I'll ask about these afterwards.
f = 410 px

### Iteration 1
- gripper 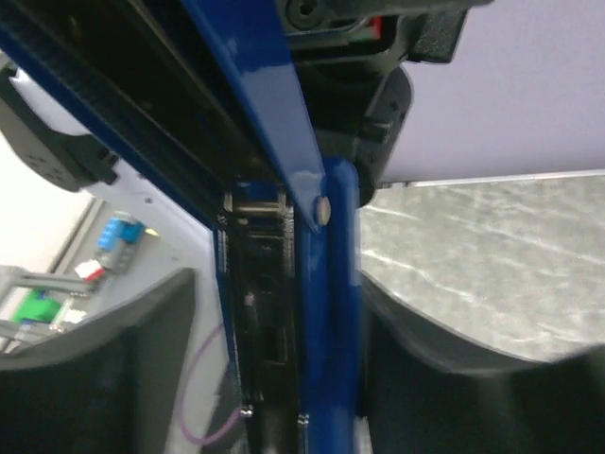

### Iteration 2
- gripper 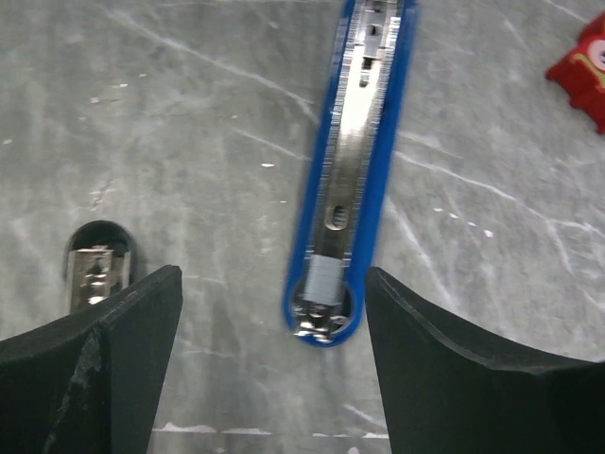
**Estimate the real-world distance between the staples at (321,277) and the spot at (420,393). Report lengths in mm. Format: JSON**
{"estimate_mm": 92}

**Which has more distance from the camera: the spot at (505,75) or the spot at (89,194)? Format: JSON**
{"estimate": "spot at (505,75)"}

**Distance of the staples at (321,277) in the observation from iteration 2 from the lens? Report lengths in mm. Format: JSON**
{"estimate_mm": 178}

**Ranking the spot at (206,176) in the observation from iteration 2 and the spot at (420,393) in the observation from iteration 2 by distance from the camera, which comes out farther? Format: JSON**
{"estimate": "spot at (206,176) in the observation from iteration 2"}

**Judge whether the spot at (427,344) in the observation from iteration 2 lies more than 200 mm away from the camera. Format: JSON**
{"estimate": false}

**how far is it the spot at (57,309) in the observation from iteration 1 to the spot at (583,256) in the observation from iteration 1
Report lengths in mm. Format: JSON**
{"estimate_mm": 925}

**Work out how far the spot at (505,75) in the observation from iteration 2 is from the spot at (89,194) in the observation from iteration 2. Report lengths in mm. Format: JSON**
{"estimate_mm": 230}

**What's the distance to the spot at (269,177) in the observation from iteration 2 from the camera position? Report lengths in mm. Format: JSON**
{"estimate_mm": 203}

